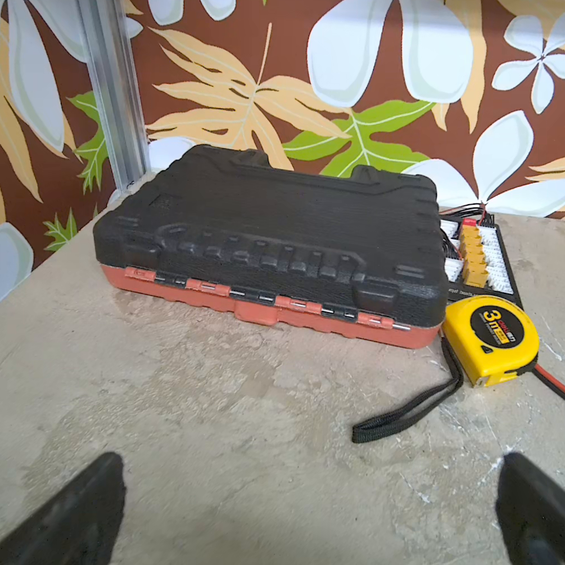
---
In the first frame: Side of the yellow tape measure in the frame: right.
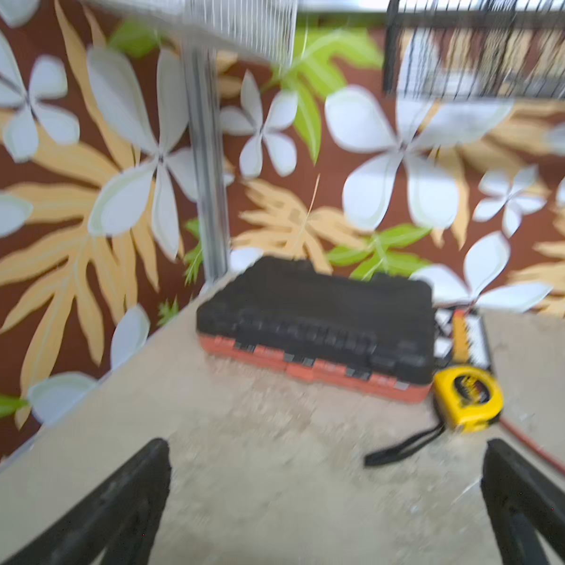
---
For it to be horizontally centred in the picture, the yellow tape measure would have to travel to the left.
